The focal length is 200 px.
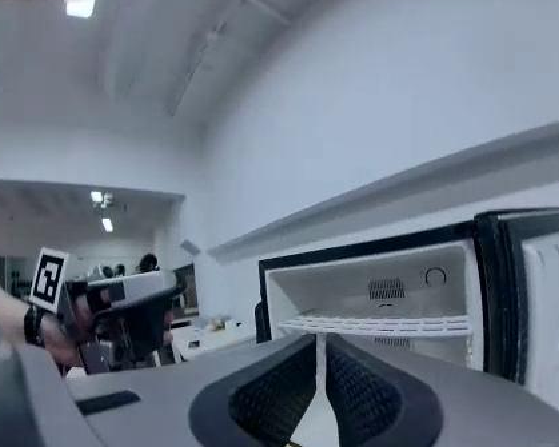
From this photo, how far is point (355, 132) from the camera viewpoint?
0.786 meters

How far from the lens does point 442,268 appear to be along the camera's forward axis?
326 millimetres

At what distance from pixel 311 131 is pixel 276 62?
811 mm

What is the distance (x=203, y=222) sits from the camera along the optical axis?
7.367ft

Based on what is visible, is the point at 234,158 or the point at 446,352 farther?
the point at 234,158

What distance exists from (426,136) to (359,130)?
0.938 ft

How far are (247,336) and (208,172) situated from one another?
1.626 meters

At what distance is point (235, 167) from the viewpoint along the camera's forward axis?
1617 mm

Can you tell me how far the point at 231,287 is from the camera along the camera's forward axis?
1825 mm

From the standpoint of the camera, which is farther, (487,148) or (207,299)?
(207,299)

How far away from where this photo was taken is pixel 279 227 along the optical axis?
1.316 metres

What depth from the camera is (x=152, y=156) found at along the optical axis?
2119 millimetres

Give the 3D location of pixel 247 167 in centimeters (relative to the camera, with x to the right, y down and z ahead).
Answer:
(-23.6, -40.4, 146.5)

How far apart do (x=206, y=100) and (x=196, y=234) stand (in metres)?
1.472

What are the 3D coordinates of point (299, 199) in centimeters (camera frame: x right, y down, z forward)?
(10.0, -12.4, 102.5)

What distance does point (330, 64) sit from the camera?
3.002 feet

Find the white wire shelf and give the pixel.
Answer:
(383, 324)

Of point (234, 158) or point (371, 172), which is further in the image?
point (234, 158)
